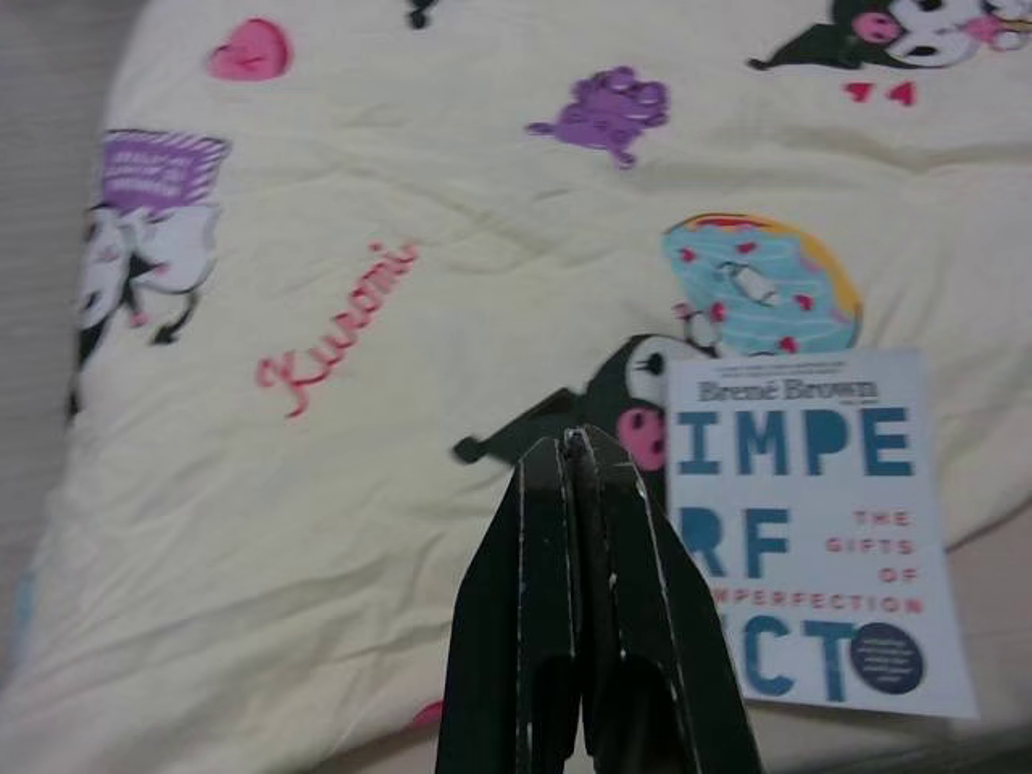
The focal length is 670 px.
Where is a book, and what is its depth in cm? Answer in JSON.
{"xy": [807, 532], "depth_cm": 37.3}
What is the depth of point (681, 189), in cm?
49.0
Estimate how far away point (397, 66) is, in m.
0.542
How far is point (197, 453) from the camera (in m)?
0.389
